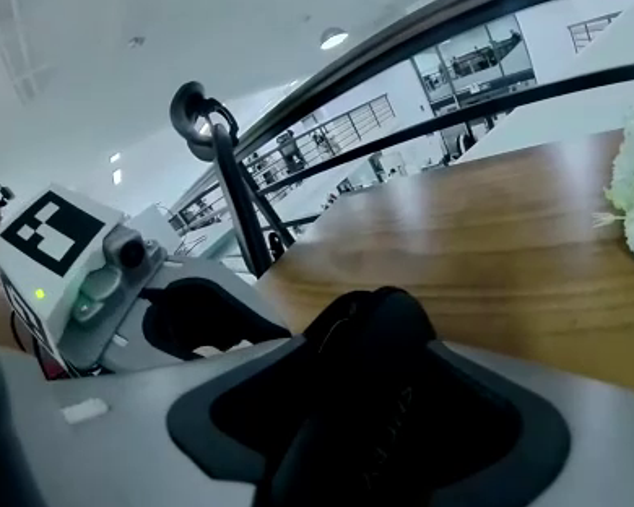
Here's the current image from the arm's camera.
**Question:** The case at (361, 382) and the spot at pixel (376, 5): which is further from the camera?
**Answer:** the spot at pixel (376, 5)

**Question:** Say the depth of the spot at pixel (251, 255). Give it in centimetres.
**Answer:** roughly 50.9 centimetres

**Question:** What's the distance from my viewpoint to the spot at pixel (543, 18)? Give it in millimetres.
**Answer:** roughly 2012 millimetres

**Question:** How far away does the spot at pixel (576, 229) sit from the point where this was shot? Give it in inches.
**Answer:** roughly 5.1 inches

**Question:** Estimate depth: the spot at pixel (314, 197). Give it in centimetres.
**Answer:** roughly 434.9 centimetres

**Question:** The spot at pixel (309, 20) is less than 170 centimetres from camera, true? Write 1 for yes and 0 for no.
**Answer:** 0

